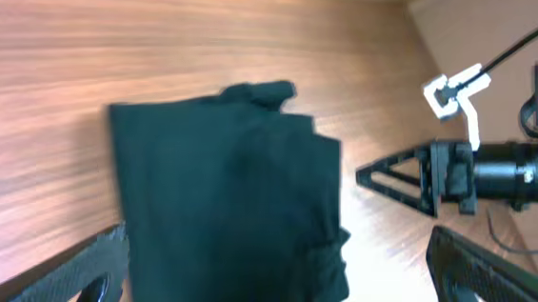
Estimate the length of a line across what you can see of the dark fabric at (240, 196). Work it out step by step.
Physical span ≈ 25.2 cm
Opposite edges: (123, 206), (338, 188)
Apparent span = √((338 − 123)² + (206 − 188)²) = 216 px
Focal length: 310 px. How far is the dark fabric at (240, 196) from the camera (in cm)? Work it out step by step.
Depth = focal length × physical span ÷ apparent span = 310 × 25.2 ÷ 216 = 36.2 cm
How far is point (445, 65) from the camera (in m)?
0.797
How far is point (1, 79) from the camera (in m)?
0.282
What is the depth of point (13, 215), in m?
0.255
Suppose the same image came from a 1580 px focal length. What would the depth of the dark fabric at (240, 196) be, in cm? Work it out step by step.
Depth = focal length × physical span ÷ apparent span = 1580 × 25.2 ÷ 216 = 184.3 cm
